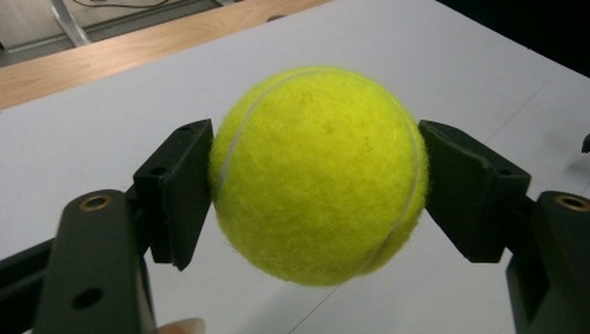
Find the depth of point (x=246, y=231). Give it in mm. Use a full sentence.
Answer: Relative to the camera, point (x=246, y=231) sits at a depth of 80 millimeters.
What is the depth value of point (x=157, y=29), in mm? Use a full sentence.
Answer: The distance from the camera to point (x=157, y=29) comes out to 411 millimeters.
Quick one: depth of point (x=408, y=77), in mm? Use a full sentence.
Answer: In this image, the depth of point (x=408, y=77) is roughly 368 millimeters.
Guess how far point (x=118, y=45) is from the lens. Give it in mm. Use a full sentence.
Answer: The distance from the camera to point (x=118, y=45) comes out to 383 millimeters.
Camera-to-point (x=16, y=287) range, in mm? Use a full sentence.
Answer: From the viewpoint of this photo, point (x=16, y=287) is 62 millimeters away.
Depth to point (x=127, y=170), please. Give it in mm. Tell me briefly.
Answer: In camera coordinates, point (x=127, y=170) has a depth of 248 millimeters.
